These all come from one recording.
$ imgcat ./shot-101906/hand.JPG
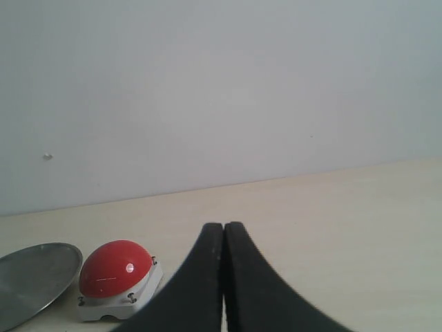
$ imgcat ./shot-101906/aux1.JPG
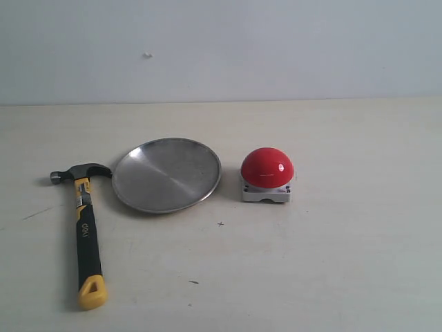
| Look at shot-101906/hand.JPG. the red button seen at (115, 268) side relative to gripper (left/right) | Left |
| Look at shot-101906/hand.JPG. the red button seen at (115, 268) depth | 407 millimetres |
